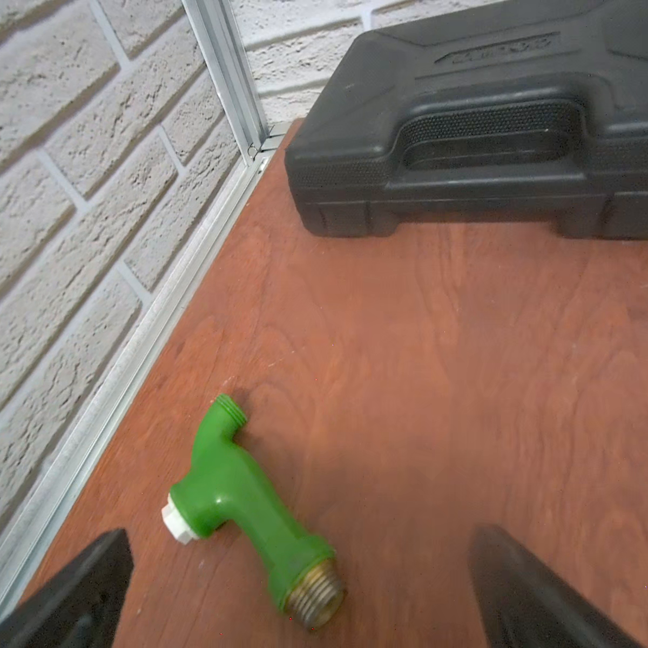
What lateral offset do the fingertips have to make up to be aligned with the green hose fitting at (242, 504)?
Something like 27 mm left.
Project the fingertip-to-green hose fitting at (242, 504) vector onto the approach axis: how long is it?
50 mm in the pointing direction.
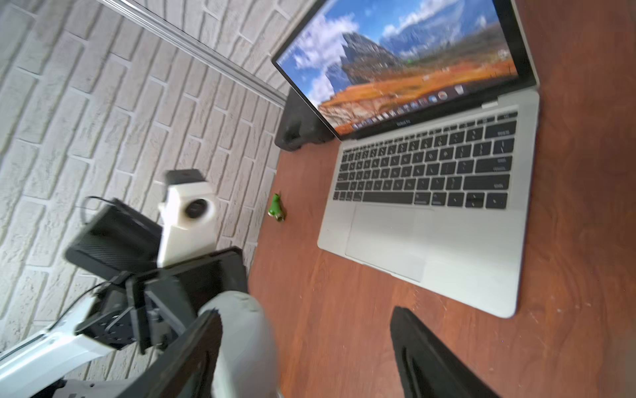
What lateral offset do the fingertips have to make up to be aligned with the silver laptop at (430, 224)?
Something like 150 mm right.
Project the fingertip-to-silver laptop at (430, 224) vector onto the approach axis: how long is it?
169 mm in the pointing direction.
